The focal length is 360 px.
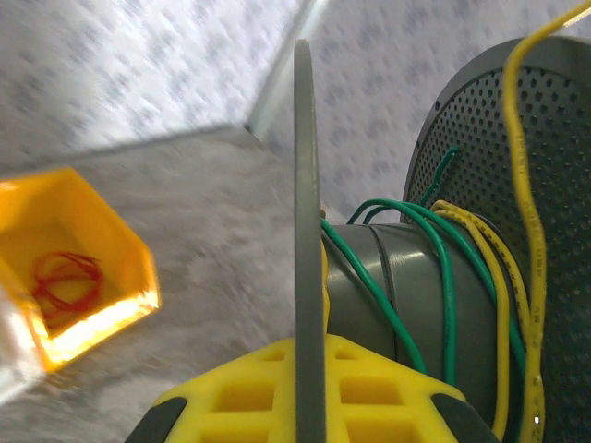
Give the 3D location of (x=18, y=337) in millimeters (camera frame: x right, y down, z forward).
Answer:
(-223, 91, 284)

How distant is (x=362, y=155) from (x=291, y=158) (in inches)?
7.02

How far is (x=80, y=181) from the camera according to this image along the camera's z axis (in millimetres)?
397

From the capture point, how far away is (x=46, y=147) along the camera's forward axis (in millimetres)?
489

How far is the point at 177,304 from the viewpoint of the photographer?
1.448 ft

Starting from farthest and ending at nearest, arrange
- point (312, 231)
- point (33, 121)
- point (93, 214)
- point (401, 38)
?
point (401, 38) > point (33, 121) > point (93, 214) > point (312, 231)

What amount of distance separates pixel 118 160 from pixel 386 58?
514 mm

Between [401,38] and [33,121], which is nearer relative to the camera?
[33,121]

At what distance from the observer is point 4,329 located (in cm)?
28.0

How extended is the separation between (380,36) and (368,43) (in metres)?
0.026

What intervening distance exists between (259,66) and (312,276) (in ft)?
2.524

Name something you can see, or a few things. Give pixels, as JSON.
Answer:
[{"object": "spool", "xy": [369, 268]}, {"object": "yellow cable", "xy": [526, 203]}]

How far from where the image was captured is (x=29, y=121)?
1.455 feet

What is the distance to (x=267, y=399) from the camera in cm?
7.2

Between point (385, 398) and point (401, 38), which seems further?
point (401, 38)

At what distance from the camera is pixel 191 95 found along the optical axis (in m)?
0.647

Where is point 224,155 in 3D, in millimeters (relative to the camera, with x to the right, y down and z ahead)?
(-146, -130, 706)

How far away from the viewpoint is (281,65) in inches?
30.52
